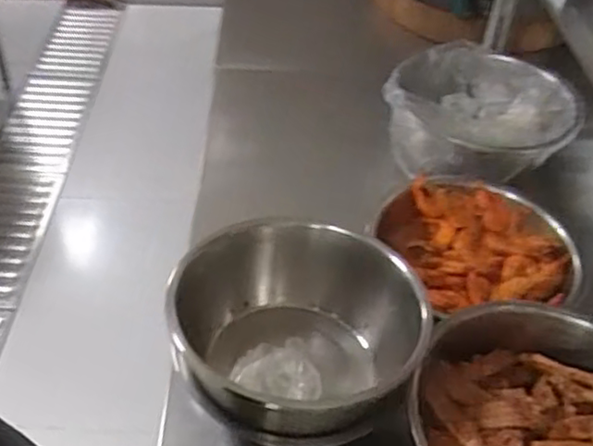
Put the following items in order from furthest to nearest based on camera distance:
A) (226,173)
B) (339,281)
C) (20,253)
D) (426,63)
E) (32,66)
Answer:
(32,66), (20,253), (226,173), (426,63), (339,281)

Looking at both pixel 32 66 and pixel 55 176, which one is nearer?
pixel 55 176

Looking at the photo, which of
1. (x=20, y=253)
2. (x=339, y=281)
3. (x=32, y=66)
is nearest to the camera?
(x=339, y=281)

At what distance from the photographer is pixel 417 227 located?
3.021 feet

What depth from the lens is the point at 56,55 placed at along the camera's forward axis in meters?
2.683

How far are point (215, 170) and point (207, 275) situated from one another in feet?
2.031

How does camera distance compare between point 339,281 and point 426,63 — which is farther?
point 426,63

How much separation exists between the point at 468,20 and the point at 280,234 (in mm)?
759

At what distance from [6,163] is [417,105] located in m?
1.686

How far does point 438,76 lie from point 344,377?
21.70 inches

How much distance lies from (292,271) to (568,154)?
54.7 centimetres

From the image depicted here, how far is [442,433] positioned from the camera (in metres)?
0.637

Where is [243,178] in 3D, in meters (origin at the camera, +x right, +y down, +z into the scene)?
(-0.106, -0.090, 1.320)

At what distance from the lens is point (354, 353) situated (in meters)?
0.753

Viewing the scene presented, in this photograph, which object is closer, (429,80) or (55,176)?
(429,80)

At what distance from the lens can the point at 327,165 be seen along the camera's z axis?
4.114 feet

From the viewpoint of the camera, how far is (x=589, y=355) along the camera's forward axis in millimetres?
715

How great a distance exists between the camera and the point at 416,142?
38.89 inches

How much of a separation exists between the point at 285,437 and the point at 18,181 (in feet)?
5.869

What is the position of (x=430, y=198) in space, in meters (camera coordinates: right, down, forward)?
(0.181, -0.034, 0.918)

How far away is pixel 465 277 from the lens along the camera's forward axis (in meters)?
0.863

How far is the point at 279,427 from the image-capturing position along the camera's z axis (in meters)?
0.653

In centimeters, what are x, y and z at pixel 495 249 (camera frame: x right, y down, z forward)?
(25.7, 3.4, 88.6)
